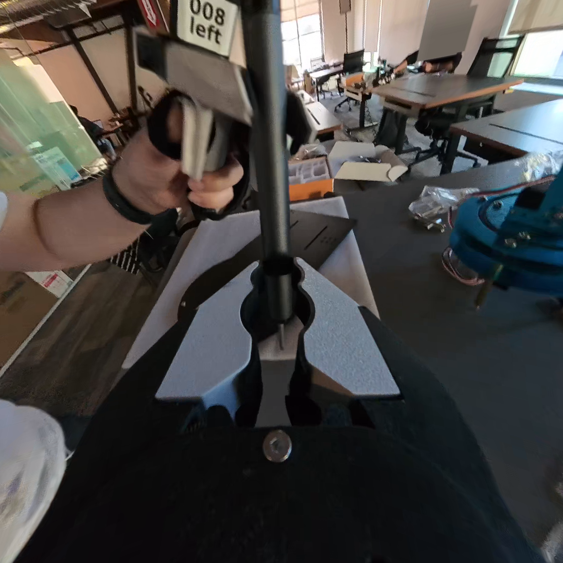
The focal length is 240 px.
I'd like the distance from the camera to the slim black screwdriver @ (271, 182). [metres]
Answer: around 0.109 m
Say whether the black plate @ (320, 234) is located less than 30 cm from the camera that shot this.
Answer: no
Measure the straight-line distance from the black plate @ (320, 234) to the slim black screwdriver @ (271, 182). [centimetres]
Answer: around 25.6 cm
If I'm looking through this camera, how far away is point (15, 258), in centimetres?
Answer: around 28.6 cm
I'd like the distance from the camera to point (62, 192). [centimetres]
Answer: around 26.7 cm
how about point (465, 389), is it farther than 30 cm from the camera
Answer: no
